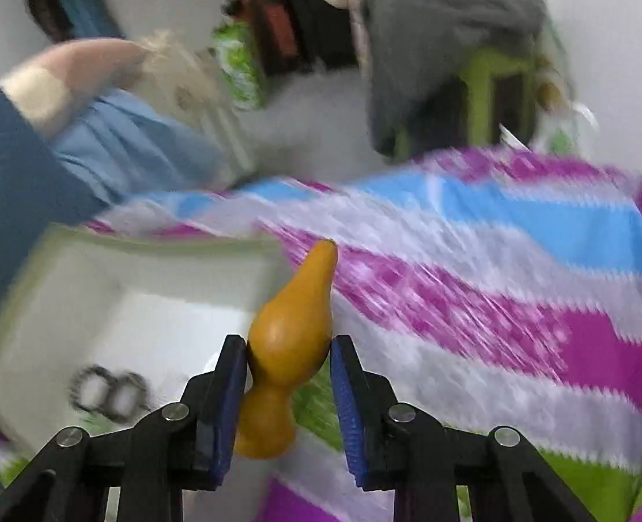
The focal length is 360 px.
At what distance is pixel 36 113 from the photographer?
30.2cm

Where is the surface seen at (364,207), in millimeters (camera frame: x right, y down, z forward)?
(39, -48, 315)

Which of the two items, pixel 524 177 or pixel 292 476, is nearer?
pixel 292 476

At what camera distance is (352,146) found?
3.551ft

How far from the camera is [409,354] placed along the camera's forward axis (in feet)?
0.796

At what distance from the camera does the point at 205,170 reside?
0.599m

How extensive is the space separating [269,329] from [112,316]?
0.293 m

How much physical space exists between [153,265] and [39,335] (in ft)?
0.482

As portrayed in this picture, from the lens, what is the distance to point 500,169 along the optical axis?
32.7 centimetres

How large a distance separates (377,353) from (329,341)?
0.135 metres

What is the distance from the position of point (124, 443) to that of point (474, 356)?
0.771 feet

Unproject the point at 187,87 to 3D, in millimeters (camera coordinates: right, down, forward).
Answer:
(-274, -364, 641)

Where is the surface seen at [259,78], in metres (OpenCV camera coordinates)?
(-0.236, -0.747, 1.296)

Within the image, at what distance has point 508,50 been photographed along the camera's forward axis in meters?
0.473

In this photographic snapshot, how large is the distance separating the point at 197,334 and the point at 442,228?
23.4 centimetres

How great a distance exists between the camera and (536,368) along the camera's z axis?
22.2cm

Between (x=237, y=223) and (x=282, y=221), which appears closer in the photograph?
(x=282, y=221)

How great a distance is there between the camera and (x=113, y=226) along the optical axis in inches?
12.64

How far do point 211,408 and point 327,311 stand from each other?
57 millimetres

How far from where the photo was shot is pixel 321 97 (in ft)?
4.289

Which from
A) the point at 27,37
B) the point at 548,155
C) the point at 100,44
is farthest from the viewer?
the point at 27,37

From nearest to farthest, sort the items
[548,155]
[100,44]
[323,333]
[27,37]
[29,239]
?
[323,333] < [29,239] < [548,155] < [100,44] < [27,37]

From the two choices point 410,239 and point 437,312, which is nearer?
point 437,312
